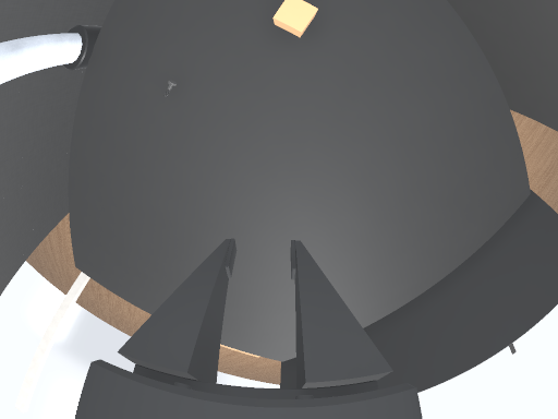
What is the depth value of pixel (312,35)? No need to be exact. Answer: 9in
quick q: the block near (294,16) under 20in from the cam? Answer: Yep
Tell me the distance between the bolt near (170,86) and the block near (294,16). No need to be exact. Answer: 8in
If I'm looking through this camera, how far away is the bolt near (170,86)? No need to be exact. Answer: 11in
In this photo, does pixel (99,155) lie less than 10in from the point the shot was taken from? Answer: Nope
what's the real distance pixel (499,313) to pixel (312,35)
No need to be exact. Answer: 28in
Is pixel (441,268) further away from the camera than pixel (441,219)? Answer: Yep
